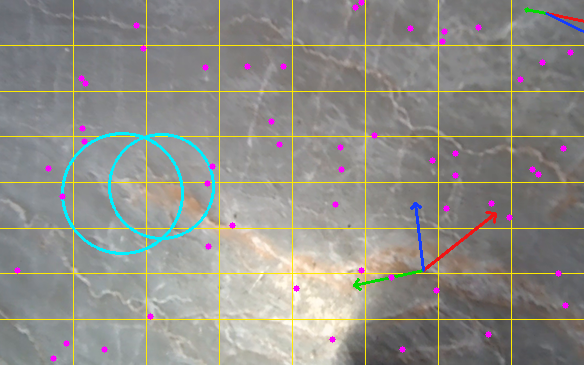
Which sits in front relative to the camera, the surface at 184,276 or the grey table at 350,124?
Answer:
the grey table at 350,124
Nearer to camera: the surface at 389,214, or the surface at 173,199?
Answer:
the surface at 389,214
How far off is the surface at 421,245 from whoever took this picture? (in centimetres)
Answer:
~8.7cm
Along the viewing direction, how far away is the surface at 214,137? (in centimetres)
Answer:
~11.1cm
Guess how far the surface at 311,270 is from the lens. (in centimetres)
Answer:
~10.1cm
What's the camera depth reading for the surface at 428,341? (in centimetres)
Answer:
~8.8cm
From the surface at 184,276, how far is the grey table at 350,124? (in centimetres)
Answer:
~6.9cm
